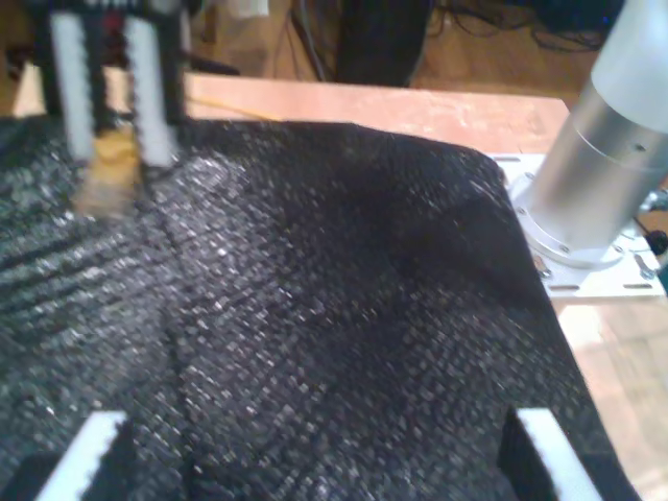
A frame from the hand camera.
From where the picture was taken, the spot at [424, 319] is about 0.456 m away.
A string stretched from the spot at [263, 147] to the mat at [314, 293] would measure 0.144 m.
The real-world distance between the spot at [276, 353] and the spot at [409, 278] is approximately 0.122 m.
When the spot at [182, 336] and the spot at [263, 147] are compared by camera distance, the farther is the spot at [263, 147].
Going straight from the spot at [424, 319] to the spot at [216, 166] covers 0.201 m.
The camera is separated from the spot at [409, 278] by 0.478 m.
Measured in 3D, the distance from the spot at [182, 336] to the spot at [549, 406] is 0.247 m.
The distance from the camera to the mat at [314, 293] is 0.453 m.
